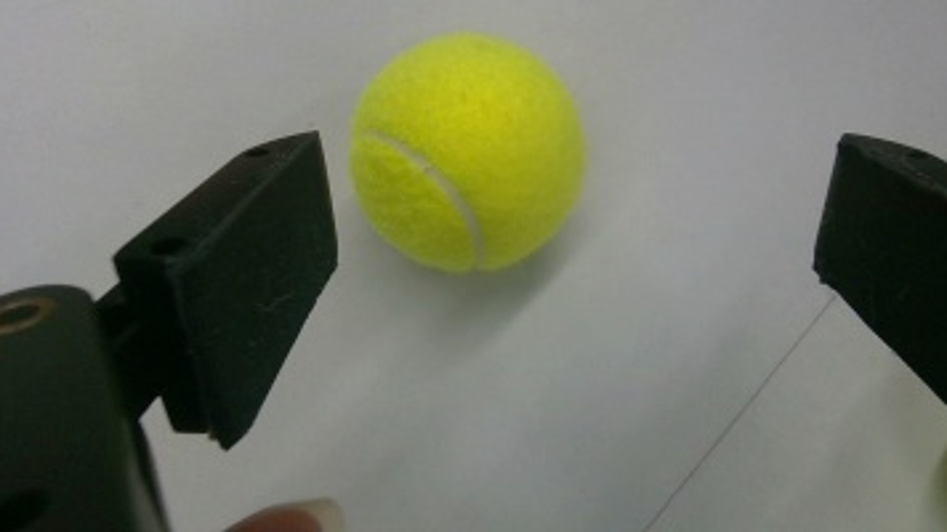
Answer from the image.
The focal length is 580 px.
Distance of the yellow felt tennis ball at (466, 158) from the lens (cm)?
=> 13.6 cm
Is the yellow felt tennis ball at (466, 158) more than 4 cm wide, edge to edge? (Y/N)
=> Y
